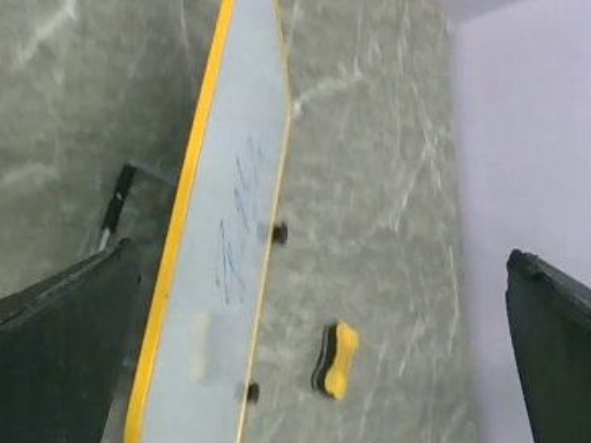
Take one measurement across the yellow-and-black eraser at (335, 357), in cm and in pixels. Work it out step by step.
Actual span ~ 7.3 cm
Endpoints: (326, 395), (344, 324)
Apparent span = sqrt((344 - 326)**2 + (395 - 324)**2) = 73 px
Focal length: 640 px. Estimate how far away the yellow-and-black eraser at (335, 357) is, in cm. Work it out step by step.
Distance from the camera = focal length * actual span / apparent span = 640 * 7.3 / 73 = 64.0 cm
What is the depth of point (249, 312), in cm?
51.7
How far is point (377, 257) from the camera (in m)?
0.770
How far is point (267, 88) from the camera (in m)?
0.494
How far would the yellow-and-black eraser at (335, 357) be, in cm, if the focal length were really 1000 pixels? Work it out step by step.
Distance from the camera = focal length * actual span / apparent span = 1000 * 7.3 / 73 = 100.0 cm
